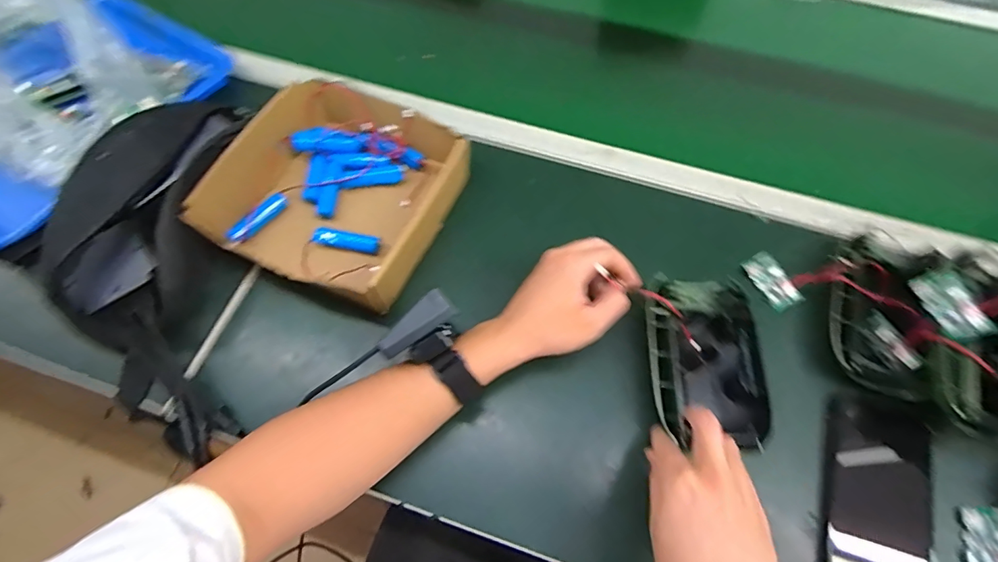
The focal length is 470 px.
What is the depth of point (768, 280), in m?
0.482
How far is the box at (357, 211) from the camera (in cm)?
49.3
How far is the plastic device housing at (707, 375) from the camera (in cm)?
42.7
